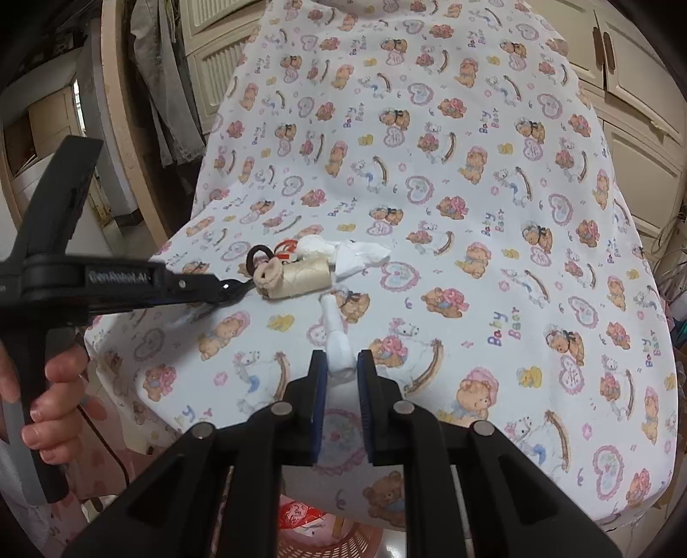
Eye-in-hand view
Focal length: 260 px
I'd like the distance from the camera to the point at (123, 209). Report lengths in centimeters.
170.3 centimeters
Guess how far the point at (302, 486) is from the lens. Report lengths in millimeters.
98 millimeters
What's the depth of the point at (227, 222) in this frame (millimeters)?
313 millimeters
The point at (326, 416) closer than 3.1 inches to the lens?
no
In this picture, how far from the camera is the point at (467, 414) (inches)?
4.5 inches
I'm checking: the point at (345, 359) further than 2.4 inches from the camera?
yes
